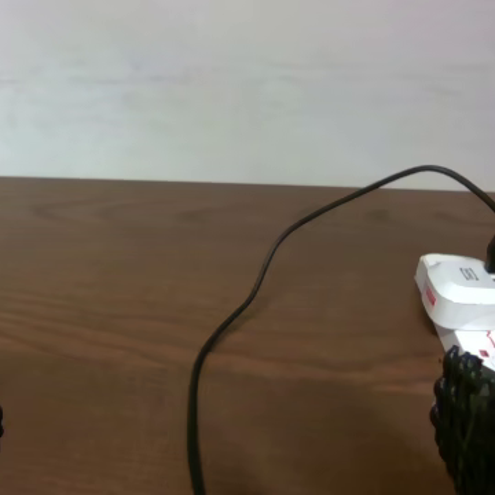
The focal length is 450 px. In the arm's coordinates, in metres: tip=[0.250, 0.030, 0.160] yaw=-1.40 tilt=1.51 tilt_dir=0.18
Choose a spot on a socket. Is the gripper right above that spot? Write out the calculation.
Socket: at (494, 323)
Going straight down, the gripper lands: below the image
Gap right in the image ≈ 0.190 m
Gap up in the image ≈ 0.180 m
Image right, in the arm's axes = (cos(yaw), sin(yaw)) = (cos(-1.40), sin(-1.40)) = (0.170, -0.985)
Image up, in the arm's axes = (-sin(yaw), cos(yaw)) = (0.985, 0.170)
Move = gap right × image right + gap up × image up = 0.190 × (0.170, -0.985) + 0.180 × (0.985, 0.170) = (0.210, -0.157) m
New position = tip + move = (0.250, 0.030) + (0.210, -0.157) = (0.460, -0.127) m
Length of the move = √(0.210² + (-0.157)²) = 0.262 m
Lined up (within 0.02 m)? 0.262 ≥ 0.02, so no
